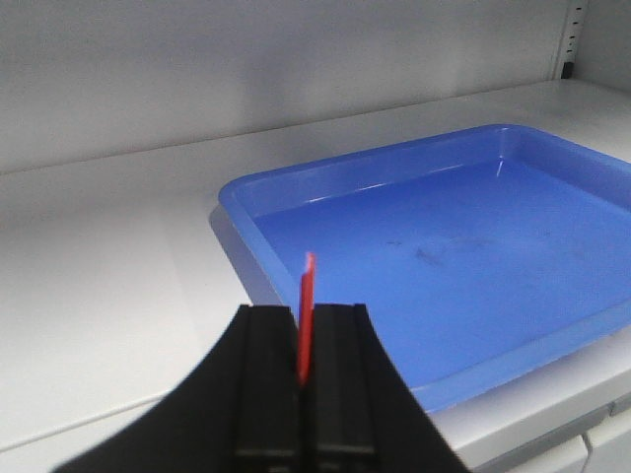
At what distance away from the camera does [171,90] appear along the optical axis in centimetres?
54.3

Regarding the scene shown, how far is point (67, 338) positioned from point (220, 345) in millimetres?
243

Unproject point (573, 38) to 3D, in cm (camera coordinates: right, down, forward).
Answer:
(40.3, -26.1, 73.3)

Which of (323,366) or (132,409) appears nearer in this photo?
(323,366)

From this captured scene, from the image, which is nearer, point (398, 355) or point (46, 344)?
point (398, 355)

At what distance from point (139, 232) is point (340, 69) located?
13.46 inches

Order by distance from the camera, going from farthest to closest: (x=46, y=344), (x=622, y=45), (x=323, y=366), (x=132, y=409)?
(x=622, y=45)
(x=46, y=344)
(x=132, y=409)
(x=323, y=366)

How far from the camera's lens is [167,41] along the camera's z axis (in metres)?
0.519

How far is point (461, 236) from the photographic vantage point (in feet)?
1.228

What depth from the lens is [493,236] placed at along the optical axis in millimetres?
373

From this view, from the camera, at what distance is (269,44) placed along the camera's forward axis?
1.853 feet

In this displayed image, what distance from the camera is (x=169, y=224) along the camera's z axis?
1.344 feet

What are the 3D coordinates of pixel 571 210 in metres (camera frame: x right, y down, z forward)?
(0.220, -0.003, 0.404)

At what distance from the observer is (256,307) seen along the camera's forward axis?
11.2cm

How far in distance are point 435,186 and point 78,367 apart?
32.1 centimetres

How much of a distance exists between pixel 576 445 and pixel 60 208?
0.436 metres

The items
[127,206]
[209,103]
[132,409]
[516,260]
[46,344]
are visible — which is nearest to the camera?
[132,409]

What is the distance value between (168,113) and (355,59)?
0.242 metres

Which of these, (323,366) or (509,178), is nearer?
(323,366)

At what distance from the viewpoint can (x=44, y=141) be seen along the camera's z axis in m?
0.514

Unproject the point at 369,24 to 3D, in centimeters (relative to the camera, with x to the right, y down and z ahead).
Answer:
(8.1, -23.3, 60.2)

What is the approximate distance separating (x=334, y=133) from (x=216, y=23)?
181mm

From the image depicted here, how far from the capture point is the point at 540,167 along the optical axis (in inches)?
18.47
